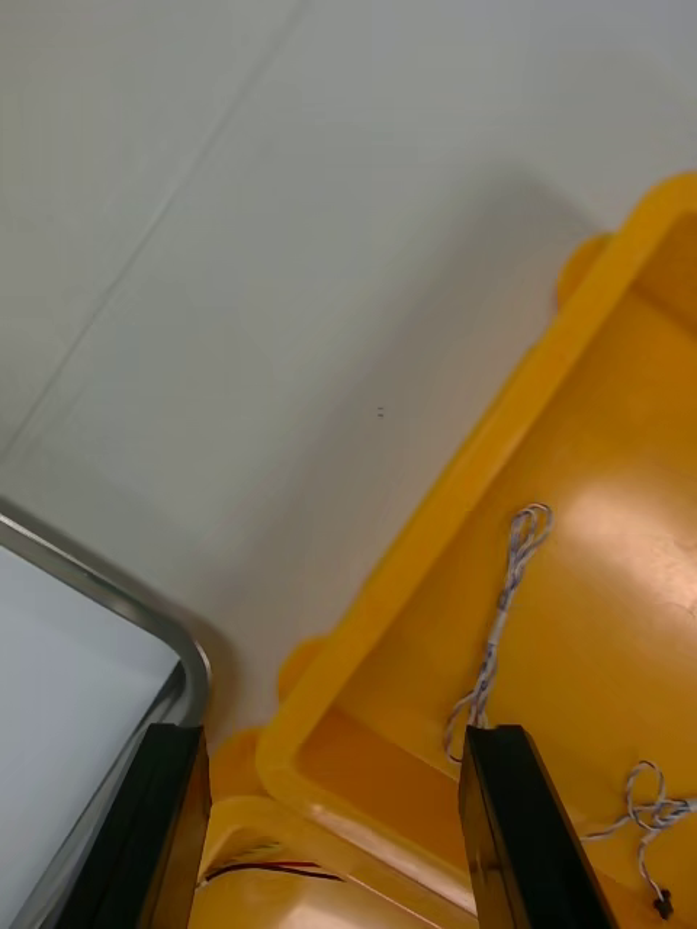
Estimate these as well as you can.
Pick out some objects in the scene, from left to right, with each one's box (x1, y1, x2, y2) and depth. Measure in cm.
- metal tray: [0, 499, 211, 929], 27.5 cm
- yellow plastic bin: [189, 730, 476, 929], 23.6 cm
- red and black wire: [197, 861, 343, 888], 30.7 cm
- yellow plastic bin: [257, 174, 697, 926], 29.4 cm
- gray twisted cable: [443, 502, 553, 764], 29.5 cm
- gray twisted cable: [581, 761, 697, 903], 31.9 cm

